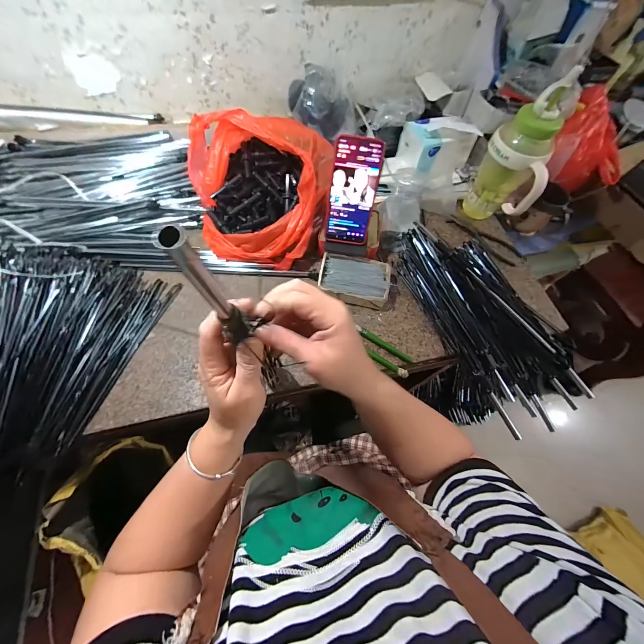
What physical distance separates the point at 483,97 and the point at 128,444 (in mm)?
1092

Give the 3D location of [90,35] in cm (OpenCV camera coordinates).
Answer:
(-41.6, -51.6, 50.4)

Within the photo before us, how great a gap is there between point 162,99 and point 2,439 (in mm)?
691

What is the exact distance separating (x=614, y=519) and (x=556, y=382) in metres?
1.051

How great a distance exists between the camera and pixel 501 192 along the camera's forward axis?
1.970 ft

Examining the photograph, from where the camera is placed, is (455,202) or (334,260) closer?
(334,260)

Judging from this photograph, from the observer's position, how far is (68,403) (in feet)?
1.372

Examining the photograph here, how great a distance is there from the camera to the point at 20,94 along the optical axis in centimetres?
55.4

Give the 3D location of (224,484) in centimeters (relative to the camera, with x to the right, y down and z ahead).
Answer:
(-9.8, 16.2, 28.0)

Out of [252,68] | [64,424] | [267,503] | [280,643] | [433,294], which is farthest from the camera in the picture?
[252,68]

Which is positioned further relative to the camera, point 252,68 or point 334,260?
point 252,68

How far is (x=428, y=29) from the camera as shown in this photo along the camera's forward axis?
2.014ft

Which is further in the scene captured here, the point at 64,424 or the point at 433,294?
the point at 433,294

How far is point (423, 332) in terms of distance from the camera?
0.524m

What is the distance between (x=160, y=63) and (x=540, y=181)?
0.766 meters

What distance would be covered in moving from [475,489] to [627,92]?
1164 mm

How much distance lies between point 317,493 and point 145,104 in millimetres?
819

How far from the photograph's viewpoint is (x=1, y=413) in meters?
0.379

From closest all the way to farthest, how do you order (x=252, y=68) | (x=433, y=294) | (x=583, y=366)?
(x=433, y=294) → (x=252, y=68) → (x=583, y=366)

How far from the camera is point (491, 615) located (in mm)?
168

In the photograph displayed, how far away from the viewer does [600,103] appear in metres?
0.653

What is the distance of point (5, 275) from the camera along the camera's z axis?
41.5cm

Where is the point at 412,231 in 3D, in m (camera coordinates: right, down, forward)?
(0.178, -0.177, 0.547)
